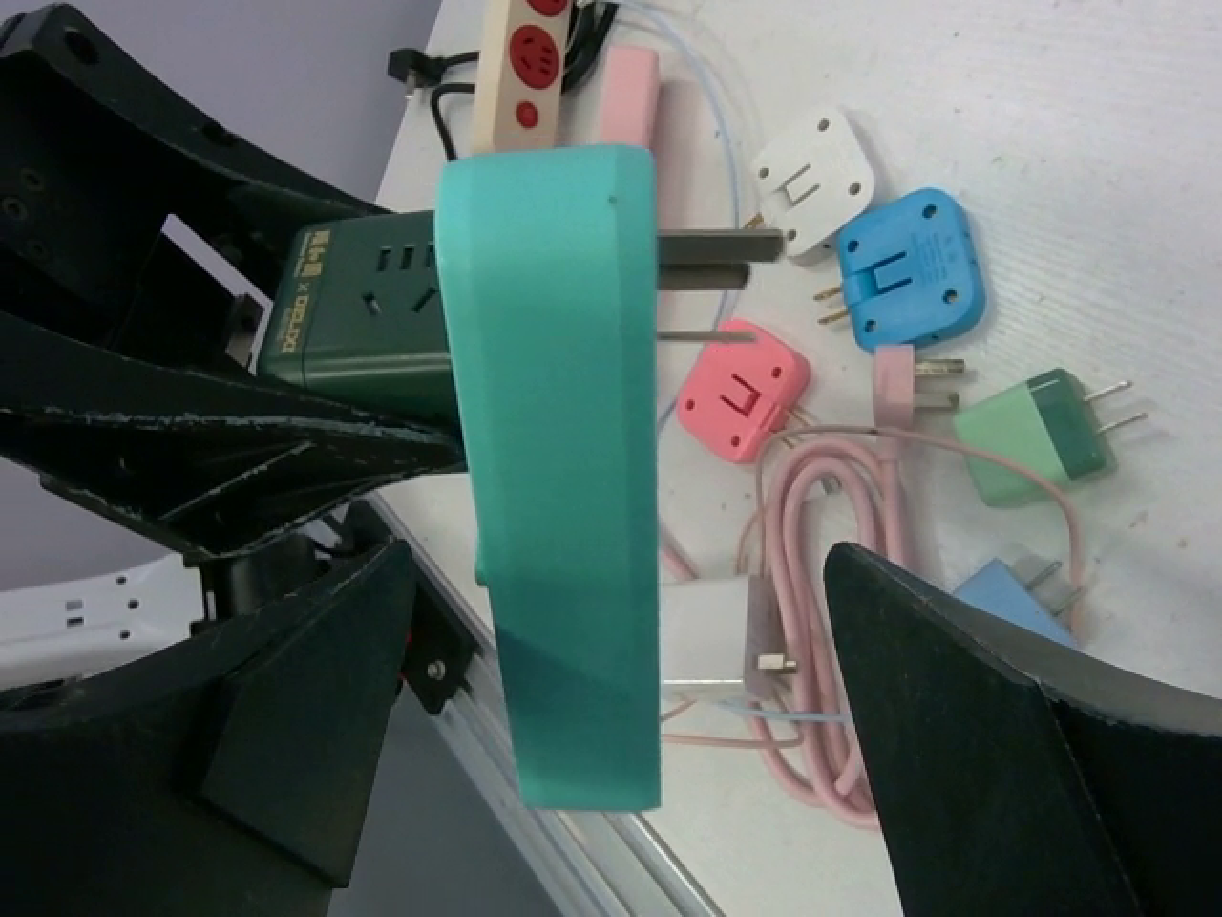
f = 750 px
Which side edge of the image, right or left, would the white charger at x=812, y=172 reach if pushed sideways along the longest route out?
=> left
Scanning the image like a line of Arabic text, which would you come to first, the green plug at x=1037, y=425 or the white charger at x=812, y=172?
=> the green plug
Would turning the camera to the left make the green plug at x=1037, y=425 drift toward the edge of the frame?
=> yes
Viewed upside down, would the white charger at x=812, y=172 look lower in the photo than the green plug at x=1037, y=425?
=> yes
